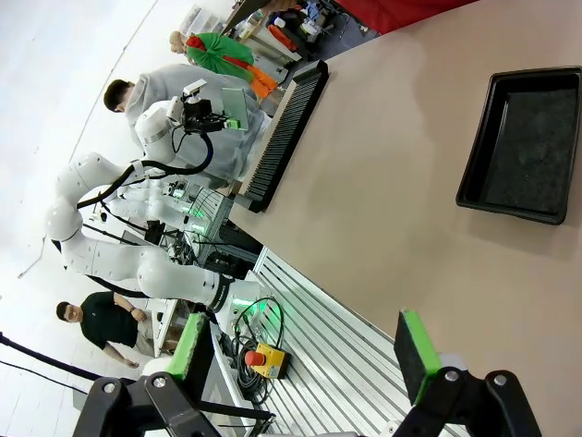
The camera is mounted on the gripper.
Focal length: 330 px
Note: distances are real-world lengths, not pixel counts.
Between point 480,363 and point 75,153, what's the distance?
Roughly 5.46 metres.
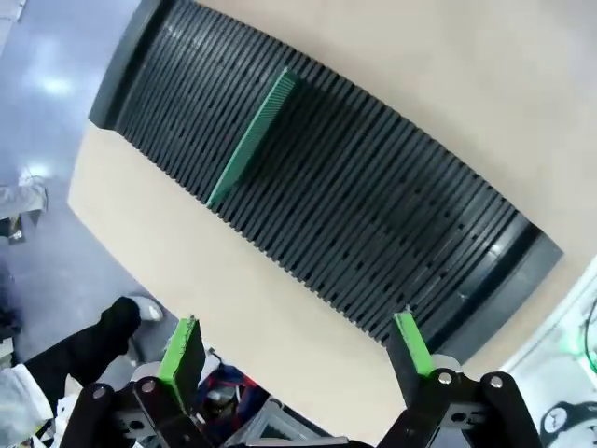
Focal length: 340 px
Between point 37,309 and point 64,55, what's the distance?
Roughly 1.99 metres.
